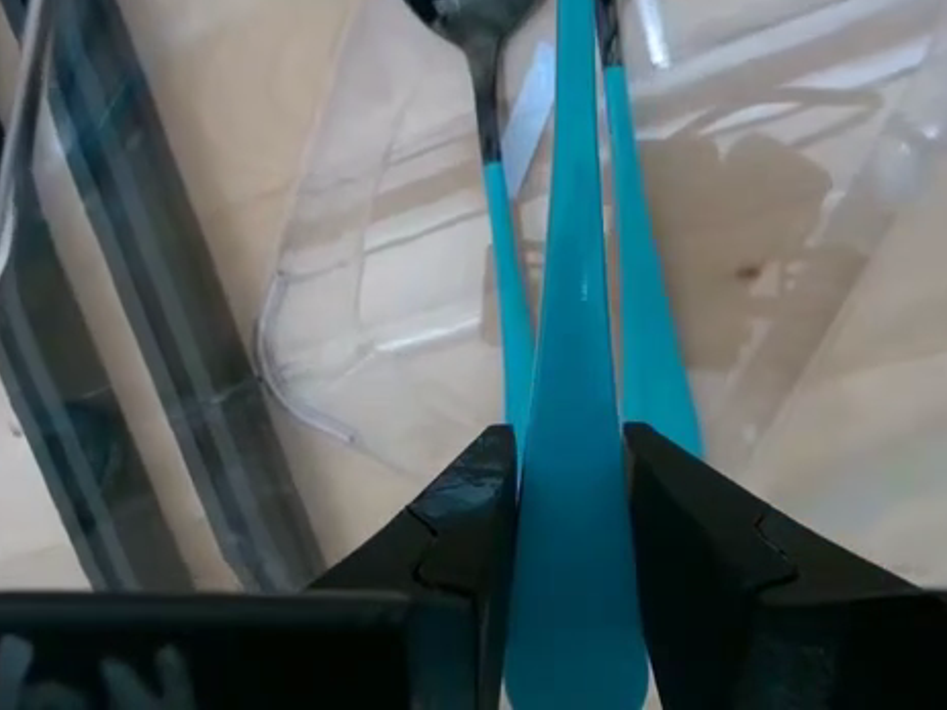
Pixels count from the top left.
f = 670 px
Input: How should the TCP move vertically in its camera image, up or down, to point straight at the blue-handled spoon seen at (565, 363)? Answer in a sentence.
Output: Move the hand up.
